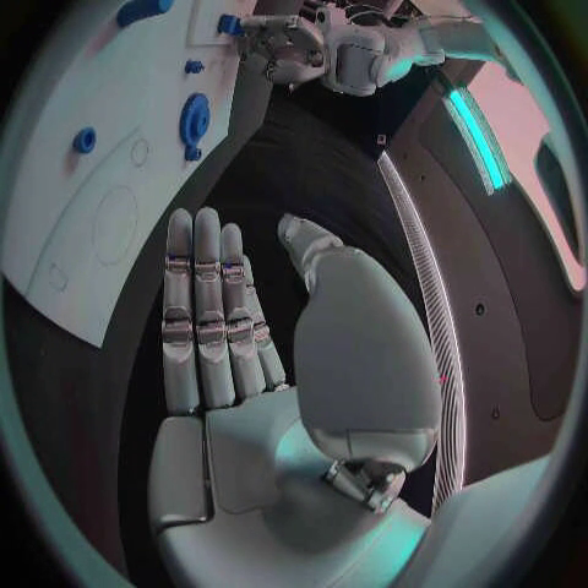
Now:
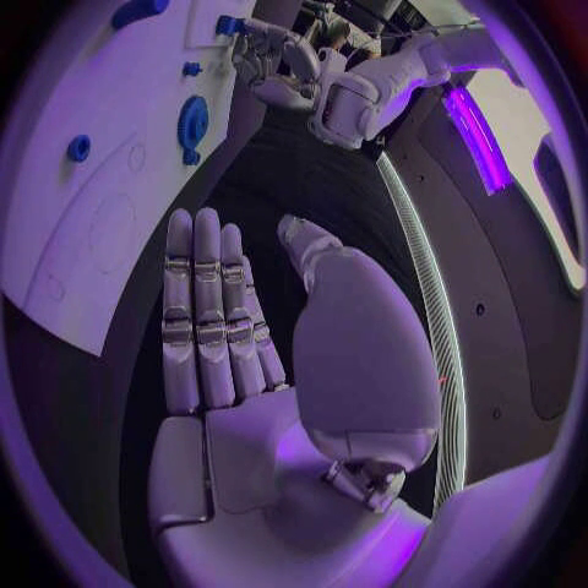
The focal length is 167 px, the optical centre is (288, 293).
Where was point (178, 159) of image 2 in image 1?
[179, 156]
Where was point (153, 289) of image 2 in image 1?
[154, 284]
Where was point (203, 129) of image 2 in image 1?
[205, 126]
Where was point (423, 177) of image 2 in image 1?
[423, 176]
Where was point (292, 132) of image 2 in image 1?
[292, 132]
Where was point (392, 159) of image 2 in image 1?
[393, 159]
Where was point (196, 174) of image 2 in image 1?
[197, 171]
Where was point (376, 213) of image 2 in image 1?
[377, 213]
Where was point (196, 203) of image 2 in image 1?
[196, 203]
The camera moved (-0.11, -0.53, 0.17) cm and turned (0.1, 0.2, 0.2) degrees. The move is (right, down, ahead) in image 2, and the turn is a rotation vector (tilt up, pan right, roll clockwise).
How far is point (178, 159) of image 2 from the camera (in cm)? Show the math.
In image 1: (179, 156)
Lens distortion: too large to triangulate
Depth ≈ 16.7 cm
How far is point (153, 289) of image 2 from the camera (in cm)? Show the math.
In image 1: (154, 284)
Lens distortion: too large to triangulate
Depth ≈ 22.3 cm
